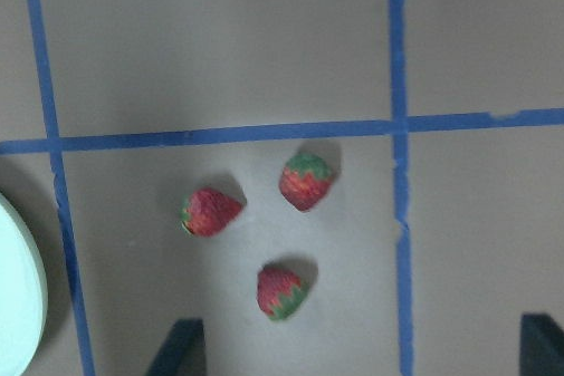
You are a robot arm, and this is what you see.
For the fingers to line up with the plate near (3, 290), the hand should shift 24.7 centimeters to the left.
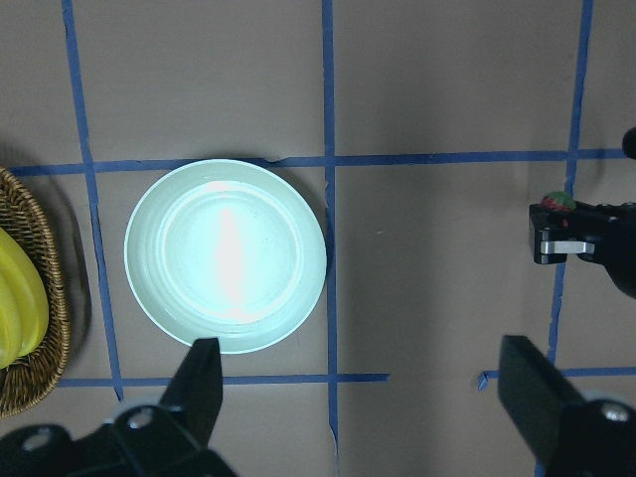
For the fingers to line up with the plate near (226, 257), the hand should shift 12.0 centimeters to the left.
